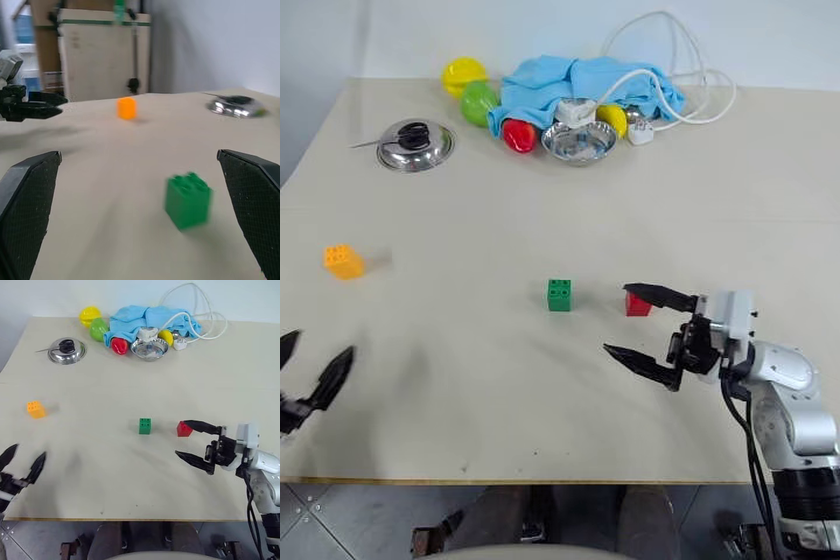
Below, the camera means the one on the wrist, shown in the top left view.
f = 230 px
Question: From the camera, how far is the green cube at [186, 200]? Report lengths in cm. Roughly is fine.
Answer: Relative to the camera, the green cube at [186, 200] sits at a depth of 22 cm.

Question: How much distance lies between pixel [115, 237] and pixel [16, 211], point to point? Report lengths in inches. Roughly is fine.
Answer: Going straight from pixel [115, 237] to pixel [16, 211] covers 7 in.

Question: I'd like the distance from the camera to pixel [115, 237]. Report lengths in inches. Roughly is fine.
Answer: The estimated depth of pixel [115, 237] from the camera is 9 in.

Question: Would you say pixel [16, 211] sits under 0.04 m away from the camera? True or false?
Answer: False.

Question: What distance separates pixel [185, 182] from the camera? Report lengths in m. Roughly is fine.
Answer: Pixel [185, 182] lies at roughly 0.23 m from the camera.

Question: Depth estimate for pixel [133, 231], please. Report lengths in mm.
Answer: The depth of pixel [133, 231] is 225 mm.

